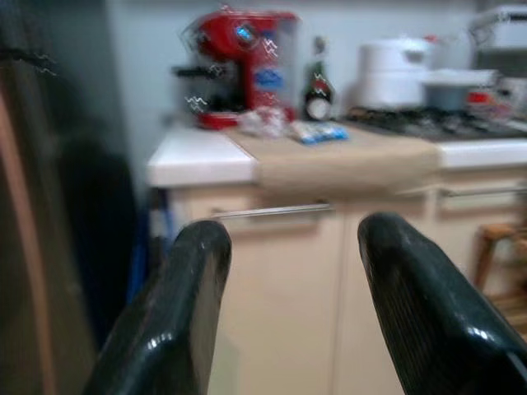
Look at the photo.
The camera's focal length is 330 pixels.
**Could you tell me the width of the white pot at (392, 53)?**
8 centimeters

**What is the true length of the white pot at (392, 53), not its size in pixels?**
18 centimeters

